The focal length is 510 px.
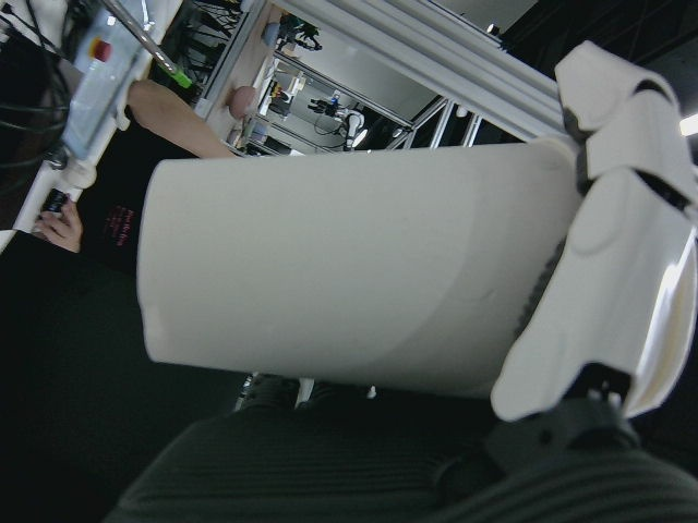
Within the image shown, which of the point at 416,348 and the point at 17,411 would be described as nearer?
the point at 416,348

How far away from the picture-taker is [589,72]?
0.338ft

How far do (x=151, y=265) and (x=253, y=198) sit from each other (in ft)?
0.097

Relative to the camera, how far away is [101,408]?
55.0 cm

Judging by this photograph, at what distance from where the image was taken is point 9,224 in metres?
0.628

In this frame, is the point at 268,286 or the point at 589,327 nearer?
the point at 589,327

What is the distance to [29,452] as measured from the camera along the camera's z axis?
53.0 cm

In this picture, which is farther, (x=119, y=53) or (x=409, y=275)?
(x=119, y=53)

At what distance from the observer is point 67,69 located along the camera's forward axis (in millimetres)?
608

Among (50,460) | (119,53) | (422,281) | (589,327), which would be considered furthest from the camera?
(119,53)

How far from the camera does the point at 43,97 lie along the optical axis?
1.853 feet

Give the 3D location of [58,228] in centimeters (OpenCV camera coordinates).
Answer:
(-54.0, -6.8, 93.3)

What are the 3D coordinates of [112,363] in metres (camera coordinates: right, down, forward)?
(-0.263, 0.109, 0.559)

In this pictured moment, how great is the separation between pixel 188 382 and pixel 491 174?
0.529 metres

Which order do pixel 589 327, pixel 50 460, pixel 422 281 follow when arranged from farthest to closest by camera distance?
pixel 50 460
pixel 422 281
pixel 589 327

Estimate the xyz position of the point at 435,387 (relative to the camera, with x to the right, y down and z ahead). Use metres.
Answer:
(0.020, 0.029, 0.121)

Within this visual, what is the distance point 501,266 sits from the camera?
4.21 inches

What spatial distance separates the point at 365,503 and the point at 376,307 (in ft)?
0.146

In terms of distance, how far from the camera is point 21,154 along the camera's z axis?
1.782ft

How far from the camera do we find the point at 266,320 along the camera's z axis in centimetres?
11.9

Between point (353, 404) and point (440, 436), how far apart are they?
0.019m

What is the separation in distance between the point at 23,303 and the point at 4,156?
0.524 feet

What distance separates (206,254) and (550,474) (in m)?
0.084
